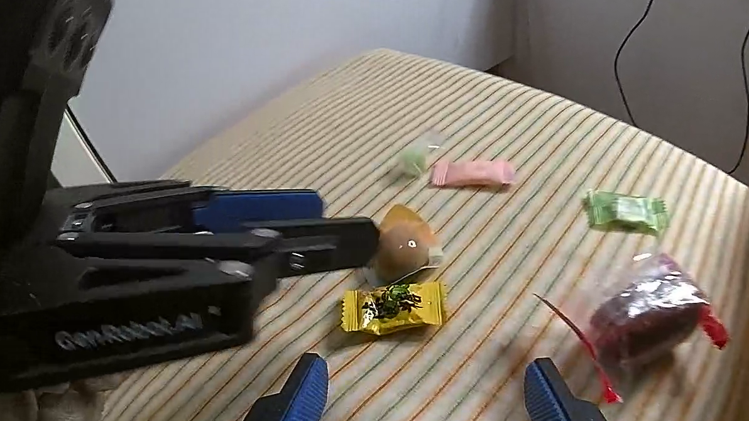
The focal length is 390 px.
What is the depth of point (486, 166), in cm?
23.0
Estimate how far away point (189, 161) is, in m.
0.295
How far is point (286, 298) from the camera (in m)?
0.191
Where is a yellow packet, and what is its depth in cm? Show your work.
Position in the image: (390, 308)
Endpoints: (341, 316), (445, 302)
Span in the image = √((445 − 341)² + (316 − 302)²) = 105 px
Real span ≈ 4.7 cm
Depth = focal length × real span / span in the image = 390 × 4.7 / 105 = 17.5 cm
